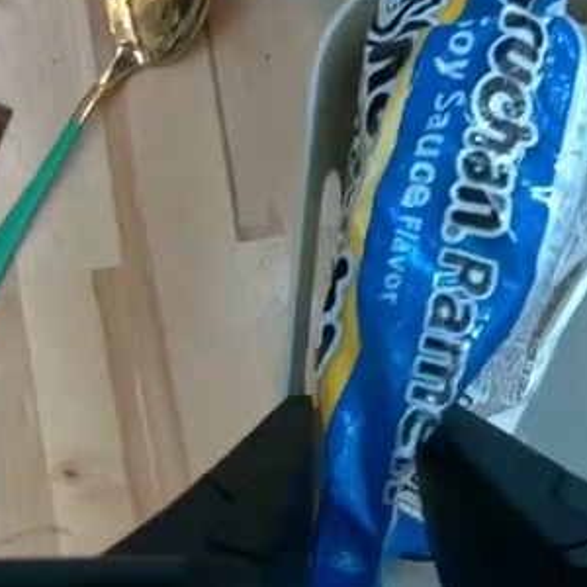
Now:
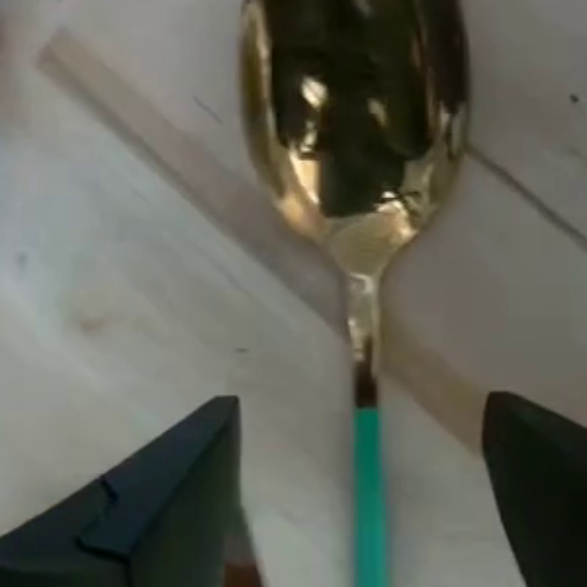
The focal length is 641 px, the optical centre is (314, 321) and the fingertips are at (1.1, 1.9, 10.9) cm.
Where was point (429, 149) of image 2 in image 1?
[191, 8]
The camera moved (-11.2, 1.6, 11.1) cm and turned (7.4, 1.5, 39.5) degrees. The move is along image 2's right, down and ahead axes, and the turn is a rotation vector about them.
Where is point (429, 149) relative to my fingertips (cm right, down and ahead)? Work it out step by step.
Match in image 1: (191, 8)
Lens distortion: small
Corrected for the turn = (191, 8) rotated by (-7.4, -1.5, -39.5) degrees = (41, 244)
Disparity in x = 41 - 429 = -388 px
Pixels from centre = 41 - 314 = -273 px
Depth = (focal length · move right - pixels from centre · move ahead) / disparity = (641 · (-11.2) - (-273) · 11.1) / (-388) = (-7179.2 - (-3030.3)) / (-388) = -4148.9 / (-388) = 10.7 cm
Right of the camera = (x - centre x) · depth / focal length = (429 - 314) · 10.7 / 641 = 1.9 cm
Down from the camera = (y - centre y) · depth / focal length = (149 - 321) · 10.7 / 641 = -2.9 cm
Offset = (right, down, depth) - fingertips = (1.9, -2.9, 10.7) - (1.1, 1.9, 10.9) = (0.8, -4.8, -0.2) cm
Between the fingers? no
